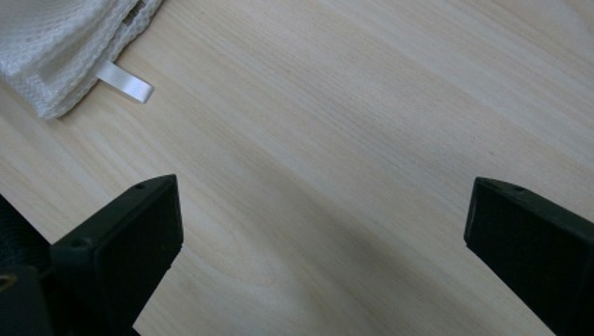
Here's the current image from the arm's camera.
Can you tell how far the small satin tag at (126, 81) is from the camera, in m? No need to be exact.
Approx. 0.17 metres

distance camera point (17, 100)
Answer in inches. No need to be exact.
Approx. 7 inches

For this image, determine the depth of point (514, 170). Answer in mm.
Approx. 137 millimetres

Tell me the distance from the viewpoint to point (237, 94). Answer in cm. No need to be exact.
Approx. 16 centimetres

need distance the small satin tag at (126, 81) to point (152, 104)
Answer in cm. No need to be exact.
Approx. 2 centimetres

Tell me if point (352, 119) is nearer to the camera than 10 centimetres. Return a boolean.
False

